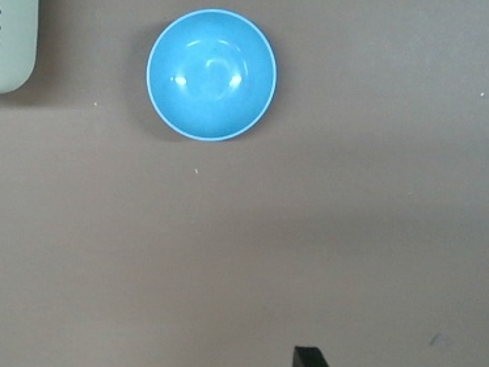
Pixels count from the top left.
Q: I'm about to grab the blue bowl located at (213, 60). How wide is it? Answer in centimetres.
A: Probably around 13.8 cm.
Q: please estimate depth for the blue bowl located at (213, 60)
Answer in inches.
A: The blue bowl located at (213, 60) sits about 22.0 in away.
